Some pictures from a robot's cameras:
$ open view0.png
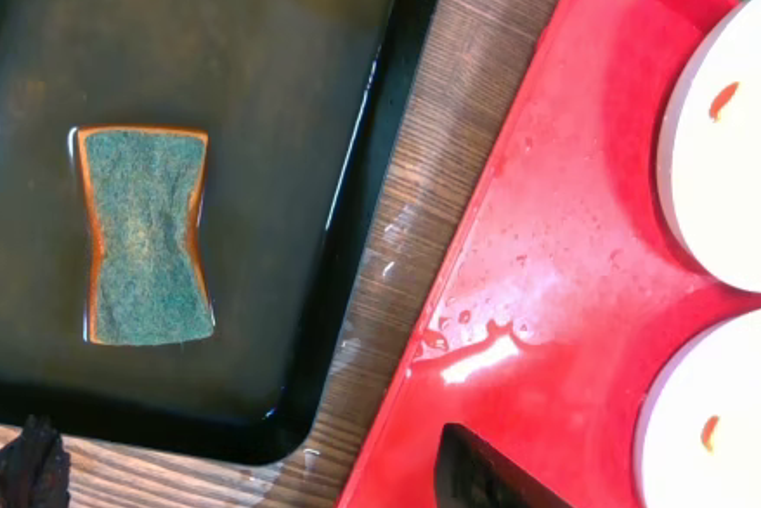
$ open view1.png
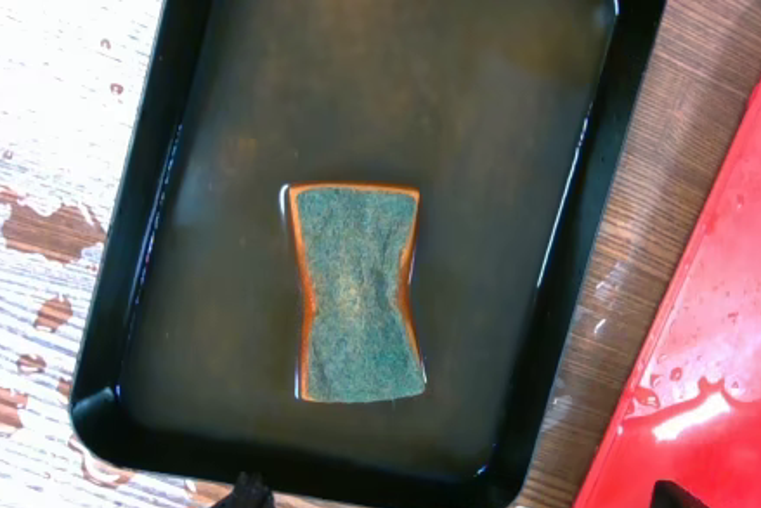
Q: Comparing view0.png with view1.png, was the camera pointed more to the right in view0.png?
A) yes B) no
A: A) yes
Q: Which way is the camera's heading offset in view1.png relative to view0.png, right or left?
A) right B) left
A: B) left
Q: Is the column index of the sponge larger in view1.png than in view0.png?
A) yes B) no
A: A) yes
